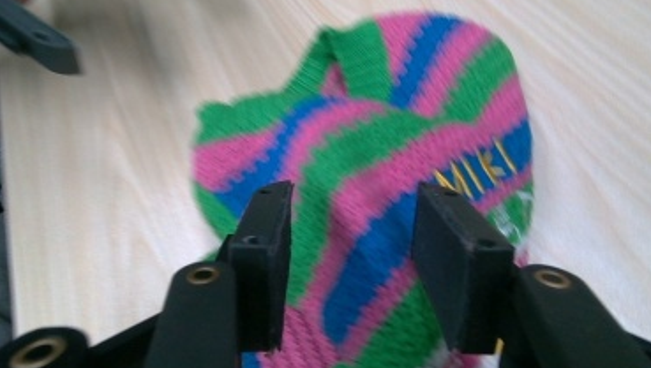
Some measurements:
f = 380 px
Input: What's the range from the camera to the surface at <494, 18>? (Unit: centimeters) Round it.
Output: 20 centimeters
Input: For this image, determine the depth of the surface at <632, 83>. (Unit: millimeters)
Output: 171 millimeters
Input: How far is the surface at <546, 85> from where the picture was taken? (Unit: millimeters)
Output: 179 millimeters
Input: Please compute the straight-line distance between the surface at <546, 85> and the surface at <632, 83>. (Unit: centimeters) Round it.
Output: 3 centimeters
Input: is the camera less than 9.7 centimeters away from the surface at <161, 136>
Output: nope
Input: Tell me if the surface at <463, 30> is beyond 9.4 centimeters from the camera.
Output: yep
